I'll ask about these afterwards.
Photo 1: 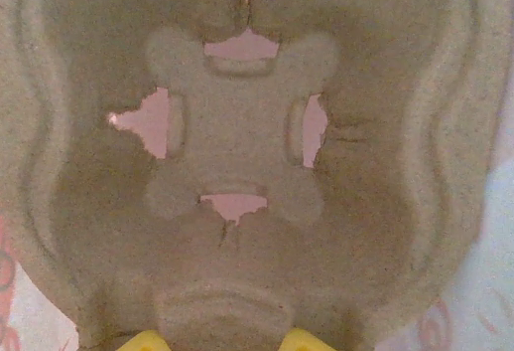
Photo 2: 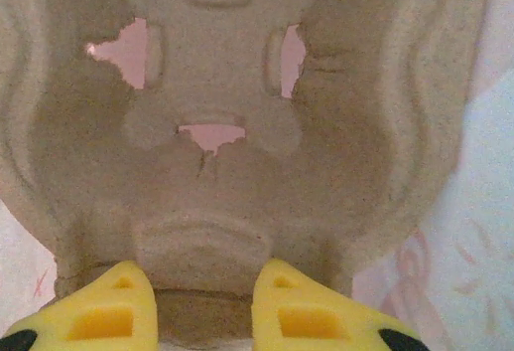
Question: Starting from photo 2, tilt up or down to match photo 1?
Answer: up

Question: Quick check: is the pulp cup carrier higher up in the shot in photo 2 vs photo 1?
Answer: yes

